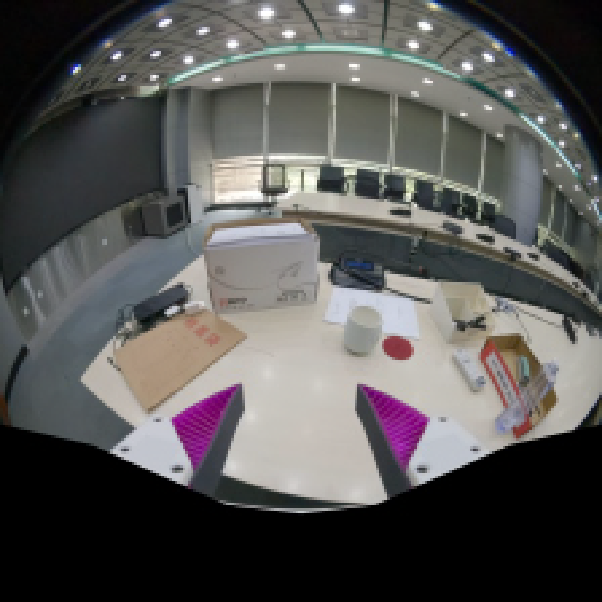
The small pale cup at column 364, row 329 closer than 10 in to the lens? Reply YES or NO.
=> NO
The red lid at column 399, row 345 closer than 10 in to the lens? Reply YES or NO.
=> NO
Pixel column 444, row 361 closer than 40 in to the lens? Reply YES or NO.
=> YES
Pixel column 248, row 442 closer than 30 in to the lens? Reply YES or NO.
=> YES
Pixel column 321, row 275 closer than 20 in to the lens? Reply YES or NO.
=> NO
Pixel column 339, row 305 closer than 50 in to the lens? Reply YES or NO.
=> YES
